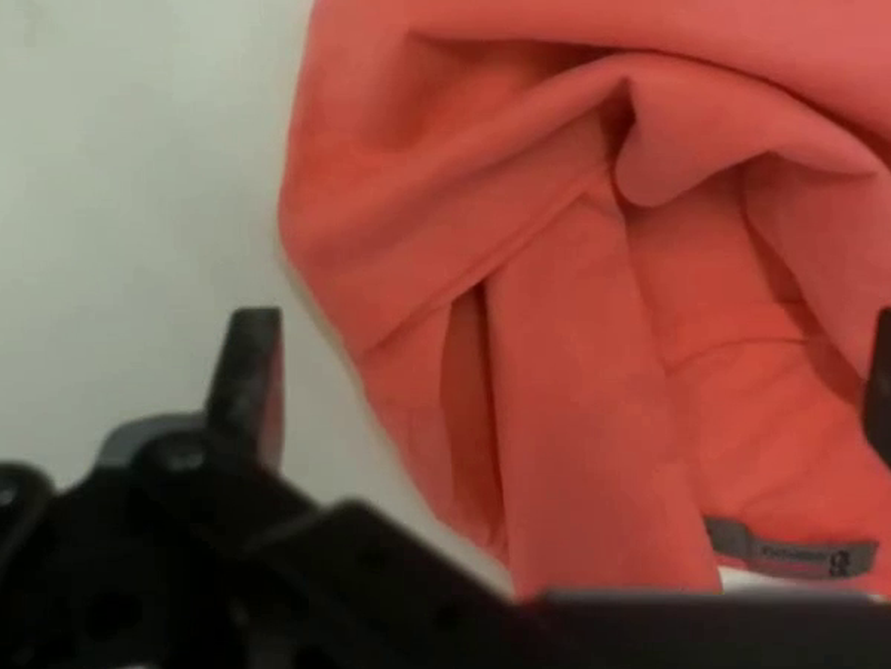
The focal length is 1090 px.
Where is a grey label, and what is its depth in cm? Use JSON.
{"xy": [814, 561], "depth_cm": 37.4}
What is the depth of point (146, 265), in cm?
36.2
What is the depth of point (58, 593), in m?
0.11
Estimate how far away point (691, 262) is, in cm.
35.5
